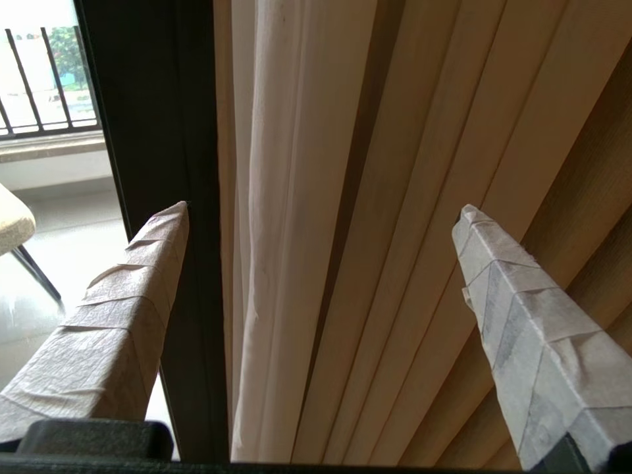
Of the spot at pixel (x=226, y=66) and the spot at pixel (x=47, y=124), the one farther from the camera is the spot at pixel (x=47, y=124).
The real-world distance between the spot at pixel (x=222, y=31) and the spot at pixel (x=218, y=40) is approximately 0.4 in.
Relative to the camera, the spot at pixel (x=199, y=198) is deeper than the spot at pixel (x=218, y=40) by 4.3 in.
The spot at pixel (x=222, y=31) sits 16.6 in from the camera.
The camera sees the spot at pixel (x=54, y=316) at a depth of 57.5 in.
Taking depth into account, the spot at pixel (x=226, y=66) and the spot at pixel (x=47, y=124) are 70.0 in apart.
